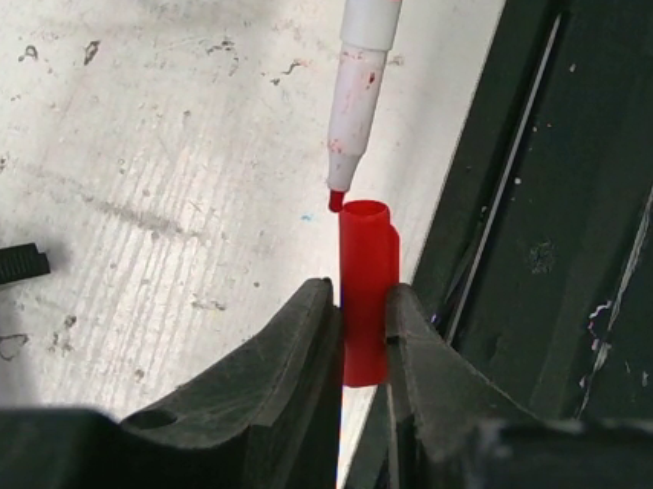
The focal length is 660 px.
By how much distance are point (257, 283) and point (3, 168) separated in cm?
11.0

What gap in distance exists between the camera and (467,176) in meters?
0.285

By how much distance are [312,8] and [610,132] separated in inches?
5.62

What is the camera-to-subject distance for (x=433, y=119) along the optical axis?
28.3 cm

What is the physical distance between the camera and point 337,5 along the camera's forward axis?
0.280 metres

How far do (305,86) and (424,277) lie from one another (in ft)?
0.315

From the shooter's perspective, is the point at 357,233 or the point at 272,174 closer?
the point at 357,233

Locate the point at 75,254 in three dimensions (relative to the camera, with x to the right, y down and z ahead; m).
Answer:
(-0.100, 0.004, 0.275)

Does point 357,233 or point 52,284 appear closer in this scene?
point 357,233

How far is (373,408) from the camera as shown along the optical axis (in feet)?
0.929

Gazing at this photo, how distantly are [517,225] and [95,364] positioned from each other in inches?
7.30

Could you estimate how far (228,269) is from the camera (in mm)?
278

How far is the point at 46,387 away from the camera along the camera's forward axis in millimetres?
275

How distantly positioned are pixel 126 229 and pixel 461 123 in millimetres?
147

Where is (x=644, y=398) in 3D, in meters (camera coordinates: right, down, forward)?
(0.143, 0.069, 0.287)

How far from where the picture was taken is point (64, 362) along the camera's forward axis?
27.5 centimetres

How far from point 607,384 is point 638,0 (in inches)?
6.88

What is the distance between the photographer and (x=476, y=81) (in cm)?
28.4

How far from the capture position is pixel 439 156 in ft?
0.929

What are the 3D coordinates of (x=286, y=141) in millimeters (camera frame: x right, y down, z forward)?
(-16, -43, 279)
